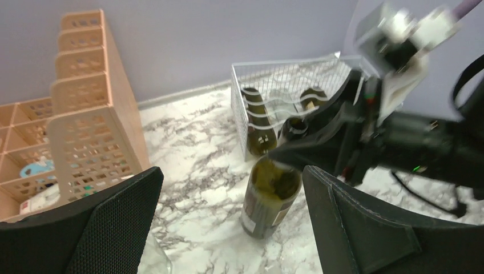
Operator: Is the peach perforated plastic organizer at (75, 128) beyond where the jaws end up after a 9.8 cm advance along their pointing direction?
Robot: yes
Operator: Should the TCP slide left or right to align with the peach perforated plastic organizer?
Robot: left
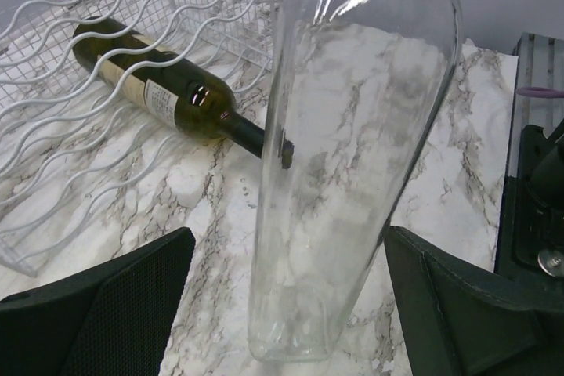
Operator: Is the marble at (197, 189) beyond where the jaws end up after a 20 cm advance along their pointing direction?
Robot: no
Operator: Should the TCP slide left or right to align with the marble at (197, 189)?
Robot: left
